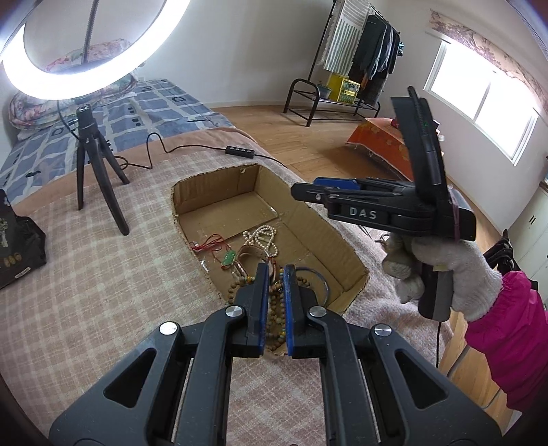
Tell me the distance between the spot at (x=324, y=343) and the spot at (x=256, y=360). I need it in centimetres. 18.6 cm.
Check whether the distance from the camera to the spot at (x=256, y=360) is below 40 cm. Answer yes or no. Yes.
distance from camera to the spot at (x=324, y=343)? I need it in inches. 2.5 in.
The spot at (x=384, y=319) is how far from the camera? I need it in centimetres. 26.3 cm.
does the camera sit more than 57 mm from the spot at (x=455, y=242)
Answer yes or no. Yes.
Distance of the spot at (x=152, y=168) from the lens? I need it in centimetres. 38.3 cm.
